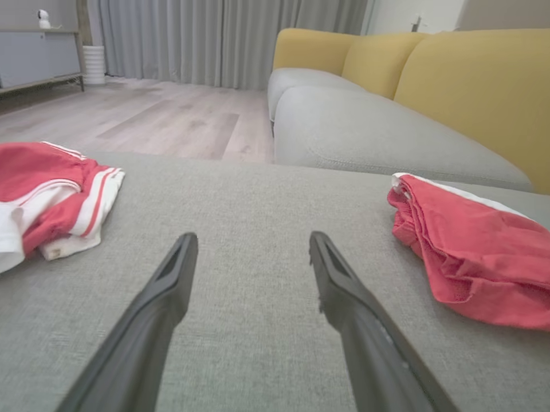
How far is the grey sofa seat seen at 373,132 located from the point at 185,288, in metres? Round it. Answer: Close to 0.74m.
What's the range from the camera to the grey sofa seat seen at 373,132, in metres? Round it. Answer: About 0.74m.
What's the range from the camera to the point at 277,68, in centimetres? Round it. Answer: Roughly 273cm from the viewpoint.
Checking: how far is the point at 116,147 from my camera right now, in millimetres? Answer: 1398mm or so.
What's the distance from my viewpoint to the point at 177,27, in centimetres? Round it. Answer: It's 321cm away.
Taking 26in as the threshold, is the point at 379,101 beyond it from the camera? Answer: yes
